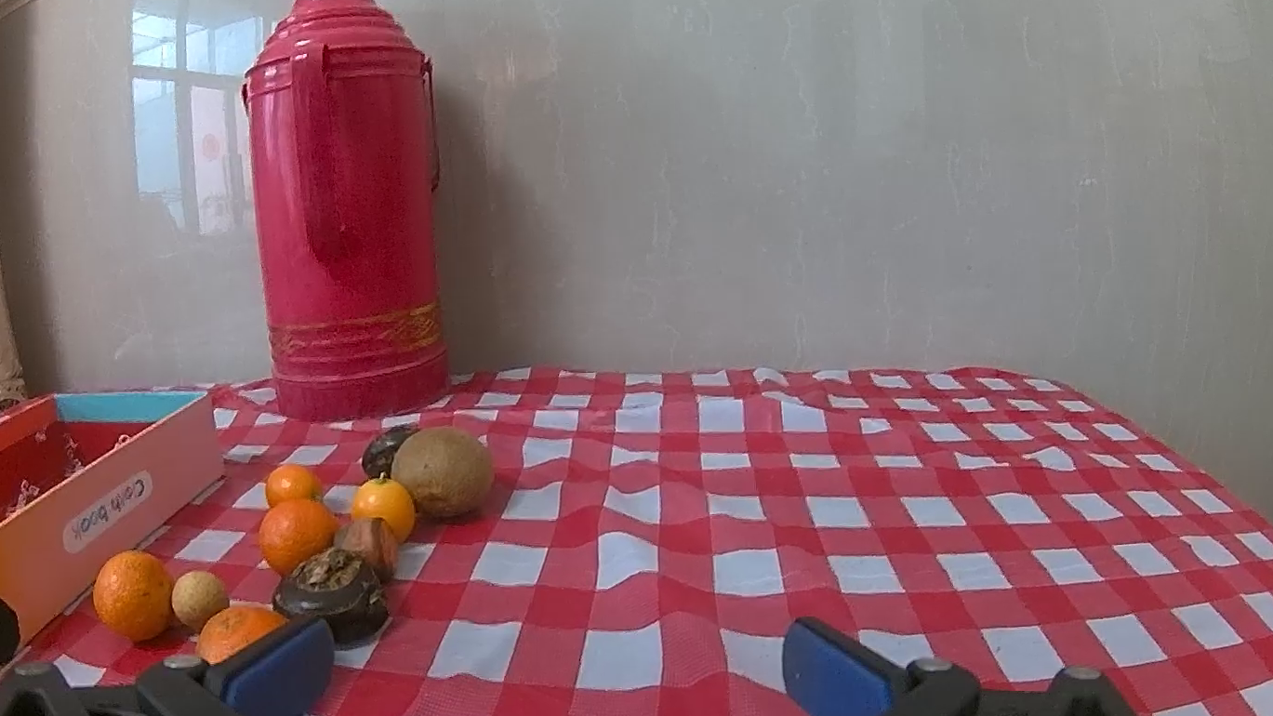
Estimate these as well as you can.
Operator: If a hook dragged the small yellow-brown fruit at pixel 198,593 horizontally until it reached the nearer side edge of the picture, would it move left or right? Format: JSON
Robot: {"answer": "left"}
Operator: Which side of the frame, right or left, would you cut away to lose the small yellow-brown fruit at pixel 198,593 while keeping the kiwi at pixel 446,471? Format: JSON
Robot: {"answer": "left"}
